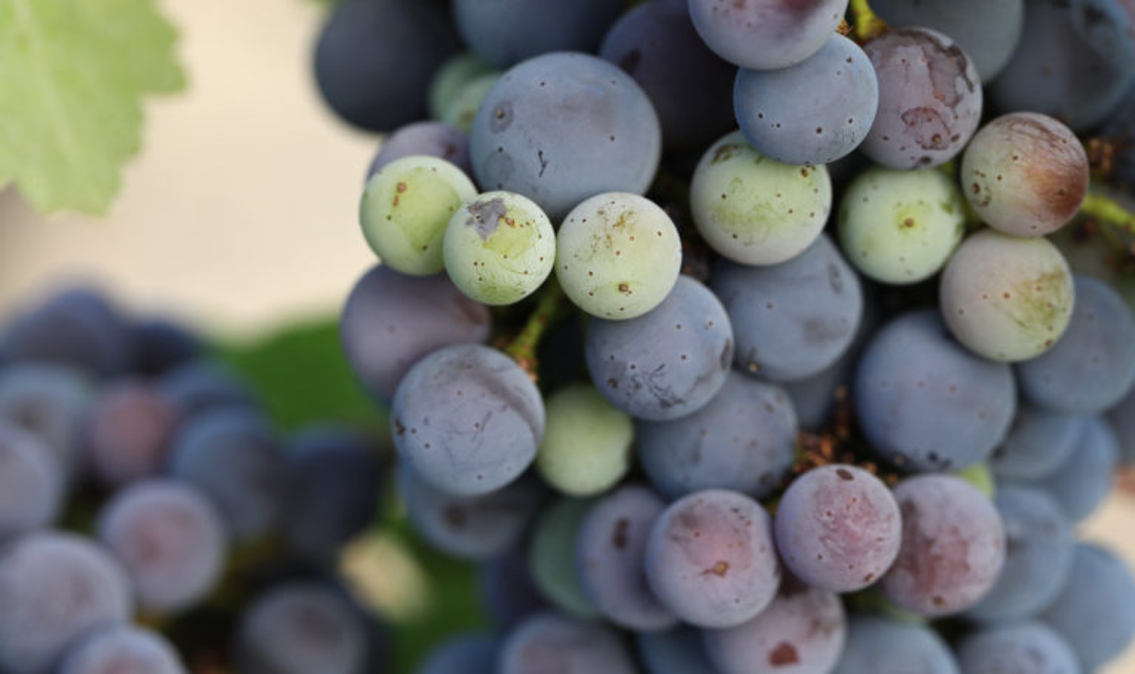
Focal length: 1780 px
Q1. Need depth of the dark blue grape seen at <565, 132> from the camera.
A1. Depth: 5.3 inches.

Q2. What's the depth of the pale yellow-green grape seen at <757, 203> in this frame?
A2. I'd say 5.2 inches.

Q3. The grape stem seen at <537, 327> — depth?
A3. It's about 5.5 inches away.

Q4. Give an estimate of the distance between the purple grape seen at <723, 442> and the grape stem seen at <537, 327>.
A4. roughly 0.7 inches

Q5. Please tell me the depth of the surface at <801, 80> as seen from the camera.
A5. It's 5.0 inches away.

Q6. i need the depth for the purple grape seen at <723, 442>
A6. Approximately 5.7 inches.

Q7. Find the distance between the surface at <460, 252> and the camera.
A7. Somewhere near 5.1 inches.

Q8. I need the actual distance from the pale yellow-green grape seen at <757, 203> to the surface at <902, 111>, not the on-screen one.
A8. Looks like 0.5 inches.

